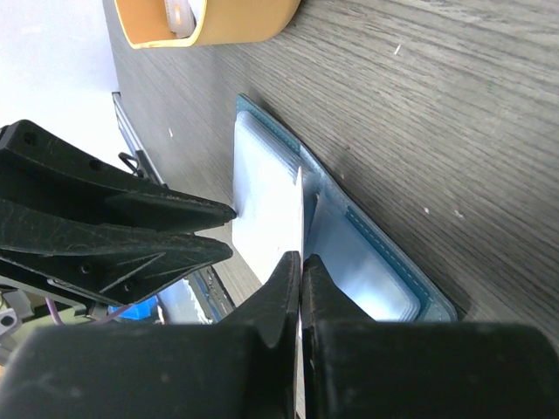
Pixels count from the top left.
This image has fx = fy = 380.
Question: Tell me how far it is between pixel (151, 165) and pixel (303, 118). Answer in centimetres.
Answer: My estimate is 45.7 centimetres.

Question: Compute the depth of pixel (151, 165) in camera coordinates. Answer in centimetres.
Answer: Approximately 58.1 centimetres.

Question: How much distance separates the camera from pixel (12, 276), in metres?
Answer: That's 0.205 metres.

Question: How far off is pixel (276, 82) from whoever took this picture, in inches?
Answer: Depth: 7.3 inches.

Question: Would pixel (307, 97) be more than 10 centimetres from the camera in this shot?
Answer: yep

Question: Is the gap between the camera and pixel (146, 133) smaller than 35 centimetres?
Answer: nope

